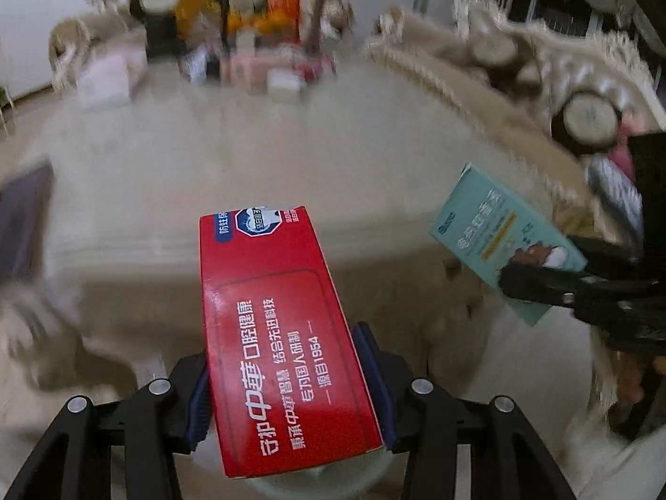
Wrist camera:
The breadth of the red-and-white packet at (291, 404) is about five centimetres.
